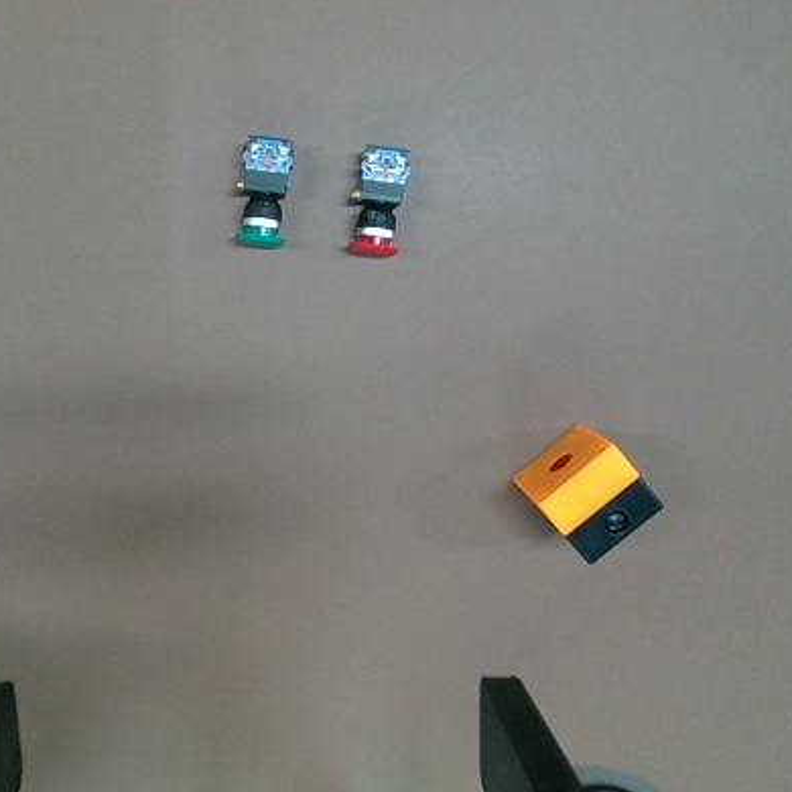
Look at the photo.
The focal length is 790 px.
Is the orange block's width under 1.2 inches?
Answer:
no
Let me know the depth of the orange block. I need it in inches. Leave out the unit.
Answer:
22.7
